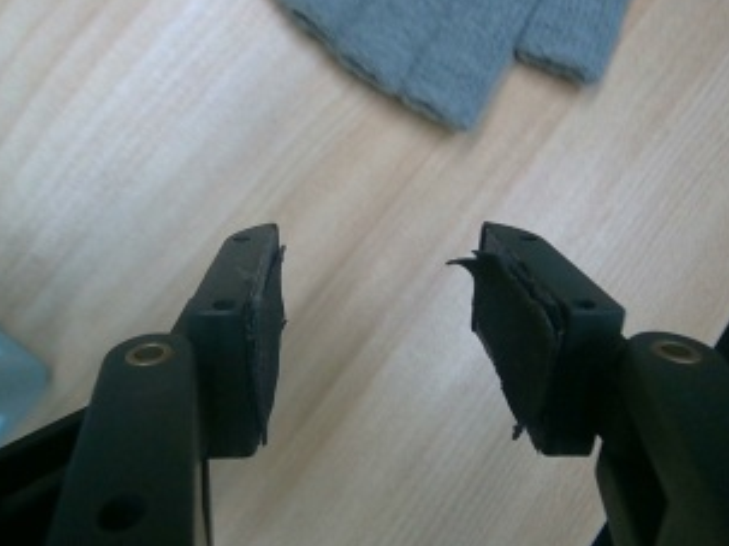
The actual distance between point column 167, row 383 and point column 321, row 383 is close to 86 millimeters.
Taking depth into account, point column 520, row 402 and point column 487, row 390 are 68 millimeters apart.
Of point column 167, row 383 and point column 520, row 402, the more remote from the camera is point column 520, row 402.
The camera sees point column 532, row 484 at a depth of 156 millimeters.
